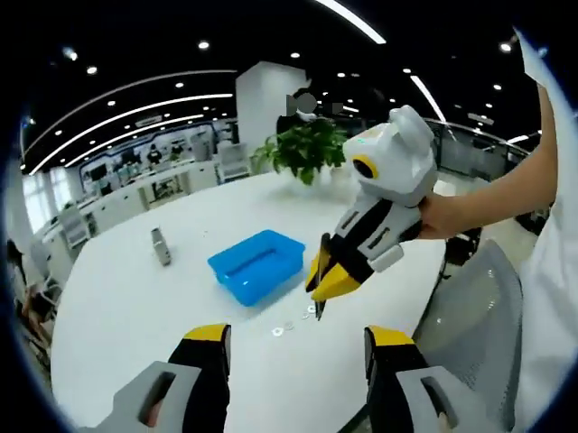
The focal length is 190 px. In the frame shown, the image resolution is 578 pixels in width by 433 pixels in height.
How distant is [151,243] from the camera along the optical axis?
1.665 feet

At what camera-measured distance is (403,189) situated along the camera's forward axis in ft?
0.430

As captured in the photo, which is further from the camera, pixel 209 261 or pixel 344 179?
pixel 344 179

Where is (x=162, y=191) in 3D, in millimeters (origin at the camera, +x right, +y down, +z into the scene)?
(-3550, -1094, 3913)

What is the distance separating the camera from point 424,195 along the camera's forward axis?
5.41 inches

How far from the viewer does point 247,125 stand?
10.087 feet

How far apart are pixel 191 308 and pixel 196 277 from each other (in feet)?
0.299

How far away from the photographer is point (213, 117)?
13.507 ft

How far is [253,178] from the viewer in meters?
1.173

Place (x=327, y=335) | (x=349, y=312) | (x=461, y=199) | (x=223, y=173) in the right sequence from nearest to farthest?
(x=461, y=199) → (x=327, y=335) → (x=349, y=312) → (x=223, y=173)

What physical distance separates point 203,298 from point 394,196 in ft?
1.169

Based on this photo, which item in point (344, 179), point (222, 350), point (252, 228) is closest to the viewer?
point (222, 350)

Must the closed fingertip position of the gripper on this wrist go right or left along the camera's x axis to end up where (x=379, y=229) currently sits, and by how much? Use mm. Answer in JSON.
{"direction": "right", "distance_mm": 69}

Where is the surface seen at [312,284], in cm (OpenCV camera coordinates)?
(1.3, 5.3, 19.2)

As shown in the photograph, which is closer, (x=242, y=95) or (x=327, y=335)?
(x=327, y=335)

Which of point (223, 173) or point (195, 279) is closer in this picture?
point (195, 279)

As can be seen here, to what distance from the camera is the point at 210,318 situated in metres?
0.281

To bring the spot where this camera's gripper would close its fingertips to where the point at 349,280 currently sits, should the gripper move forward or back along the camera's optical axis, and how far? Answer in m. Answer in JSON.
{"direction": "forward", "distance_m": 0.047}

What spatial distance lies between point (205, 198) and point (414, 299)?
0.937 m

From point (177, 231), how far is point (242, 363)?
0.532 meters

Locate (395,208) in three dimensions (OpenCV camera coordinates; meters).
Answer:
(0.087, -0.023, 0.156)

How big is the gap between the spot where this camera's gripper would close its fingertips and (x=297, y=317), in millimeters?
193

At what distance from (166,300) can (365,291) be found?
0.399 m

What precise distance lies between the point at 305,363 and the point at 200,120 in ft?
18.456

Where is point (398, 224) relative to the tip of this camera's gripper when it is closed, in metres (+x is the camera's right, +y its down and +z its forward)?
(0.082, -0.067, 0.033)

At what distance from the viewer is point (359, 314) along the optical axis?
28.7 cm

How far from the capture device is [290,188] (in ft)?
3.028
